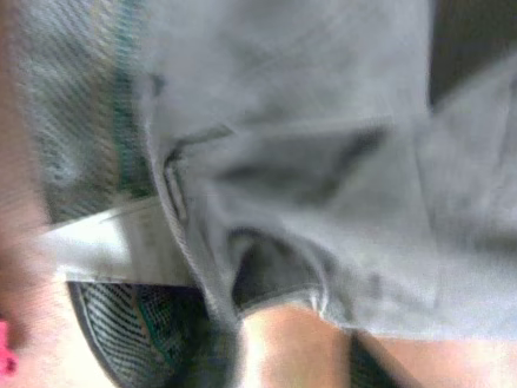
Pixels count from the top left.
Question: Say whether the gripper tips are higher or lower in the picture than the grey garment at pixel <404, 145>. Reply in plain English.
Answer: The gripper tips are lower in the picture.

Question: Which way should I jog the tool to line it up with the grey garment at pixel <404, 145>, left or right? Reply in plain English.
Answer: The side of the gripper that the grey garment at pixel <404, 145> is on is the right.

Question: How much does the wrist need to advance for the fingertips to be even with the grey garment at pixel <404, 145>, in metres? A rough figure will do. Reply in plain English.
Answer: Along the gripper's pointing direction, the grey garment at pixel <404, 145> lies ahead of the fingertips by 0.07 m.

